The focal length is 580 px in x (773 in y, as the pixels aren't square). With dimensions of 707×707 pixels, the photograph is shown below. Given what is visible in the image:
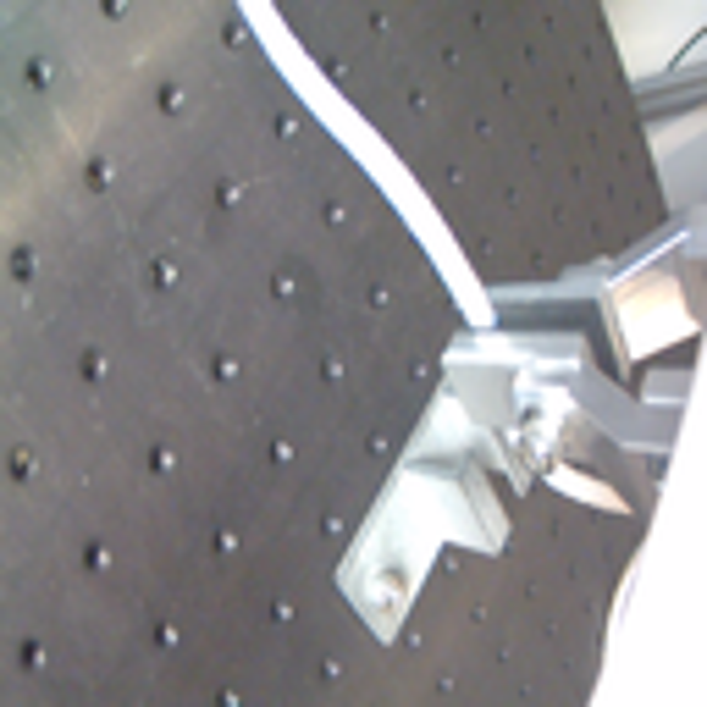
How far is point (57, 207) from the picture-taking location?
12.3 cm

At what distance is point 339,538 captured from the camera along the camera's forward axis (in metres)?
0.17

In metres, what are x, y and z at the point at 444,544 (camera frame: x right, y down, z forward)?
(0.034, 0.051, 0.199)

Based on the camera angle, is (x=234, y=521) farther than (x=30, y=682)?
Yes

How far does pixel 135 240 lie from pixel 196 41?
0.145ft

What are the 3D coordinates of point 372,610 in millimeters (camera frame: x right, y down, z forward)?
(8, 61, 176)

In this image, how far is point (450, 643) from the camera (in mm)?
201

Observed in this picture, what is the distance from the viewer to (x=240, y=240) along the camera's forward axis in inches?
5.99

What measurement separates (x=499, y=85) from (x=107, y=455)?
0.587 ft

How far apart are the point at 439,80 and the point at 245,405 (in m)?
0.11

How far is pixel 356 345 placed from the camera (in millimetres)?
176

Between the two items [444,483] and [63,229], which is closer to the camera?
[63,229]

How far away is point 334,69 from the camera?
6.80 inches

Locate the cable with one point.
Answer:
(383, 157)

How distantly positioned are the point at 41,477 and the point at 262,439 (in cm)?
5.9

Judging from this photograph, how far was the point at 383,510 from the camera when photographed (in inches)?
7.01

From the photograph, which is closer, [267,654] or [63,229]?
[63,229]

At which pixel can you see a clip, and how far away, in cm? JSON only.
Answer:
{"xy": [428, 527], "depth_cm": 18.9}

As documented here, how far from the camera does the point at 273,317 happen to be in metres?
0.16
